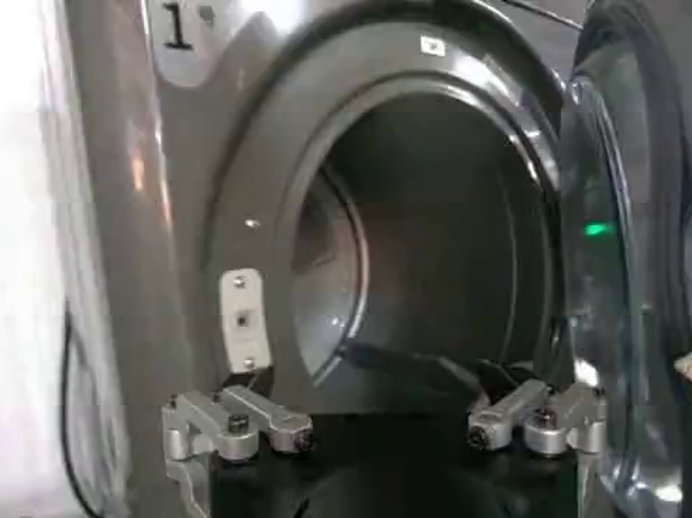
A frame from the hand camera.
How far away from the viewer does the drum at (427, 252) sit? Report lengths in millimeters.
876 mm
What's the as-the-crow-flies distance from the spot at (492, 341) to the drum at (427, 252)? Report lengths in millimeters.
214 mm
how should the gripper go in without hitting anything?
Go in through the middle of the round opening and keep clear of the rim and the glass on the right.
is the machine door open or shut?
It's open, swung out to the right.
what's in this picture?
A close view into a grey front-loading laundry machine, with a gripper's metal linkages and a dark panel at the bottom of the frame.
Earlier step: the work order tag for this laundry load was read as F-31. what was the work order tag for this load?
The work order tag was F-31.
